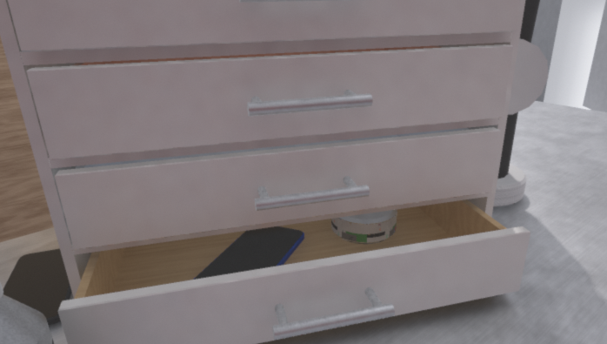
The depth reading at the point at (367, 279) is 40 centimeters.
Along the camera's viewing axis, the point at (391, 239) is 55 centimeters out.
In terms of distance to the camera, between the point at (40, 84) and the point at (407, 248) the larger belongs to the point at (407, 248).
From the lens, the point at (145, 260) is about 52 centimeters away.
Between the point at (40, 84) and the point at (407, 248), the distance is 33 centimeters.
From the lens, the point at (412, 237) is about 55 centimeters away.
